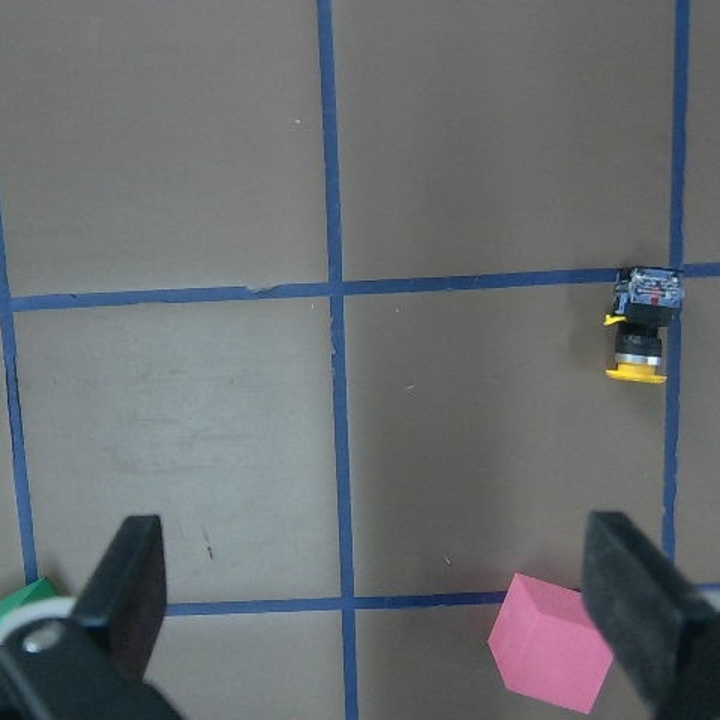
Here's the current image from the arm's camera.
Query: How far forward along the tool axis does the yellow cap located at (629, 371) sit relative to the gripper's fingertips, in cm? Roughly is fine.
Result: 32 cm
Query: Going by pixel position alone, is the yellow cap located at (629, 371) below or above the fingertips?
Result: above
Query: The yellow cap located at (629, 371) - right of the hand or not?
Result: yep
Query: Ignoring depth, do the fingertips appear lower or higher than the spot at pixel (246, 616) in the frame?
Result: higher
